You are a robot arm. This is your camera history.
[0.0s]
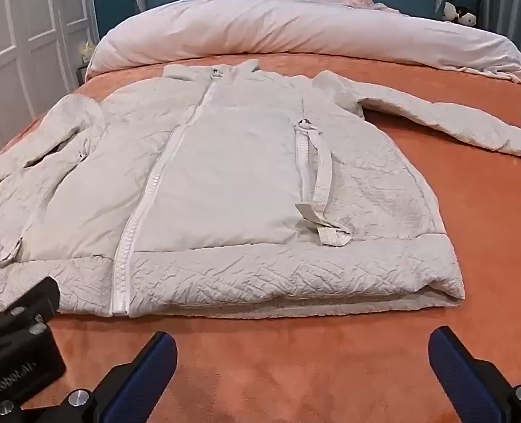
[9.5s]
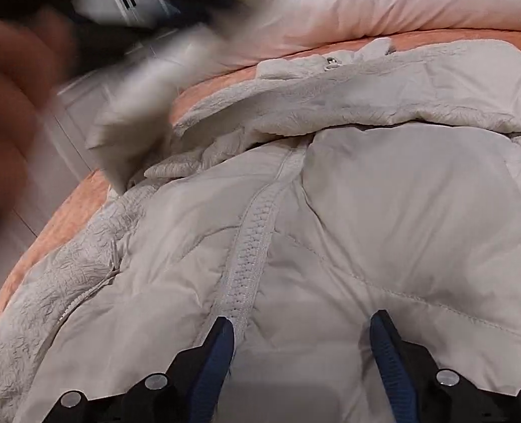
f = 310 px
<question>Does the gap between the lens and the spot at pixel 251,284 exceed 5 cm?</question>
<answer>Yes</answer>
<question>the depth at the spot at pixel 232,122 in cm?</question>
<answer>26.0</answer>
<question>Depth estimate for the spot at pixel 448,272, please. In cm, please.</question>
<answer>10.3</answer>
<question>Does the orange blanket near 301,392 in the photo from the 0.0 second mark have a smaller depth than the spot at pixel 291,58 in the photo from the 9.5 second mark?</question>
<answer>Yes</answer>
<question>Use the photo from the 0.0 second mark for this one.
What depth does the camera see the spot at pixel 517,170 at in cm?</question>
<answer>33.2</answer>
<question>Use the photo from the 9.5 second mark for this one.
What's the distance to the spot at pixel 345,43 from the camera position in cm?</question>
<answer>67.8</answer>
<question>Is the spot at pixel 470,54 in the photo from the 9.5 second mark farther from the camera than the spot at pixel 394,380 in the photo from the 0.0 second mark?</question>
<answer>Yes</answer>
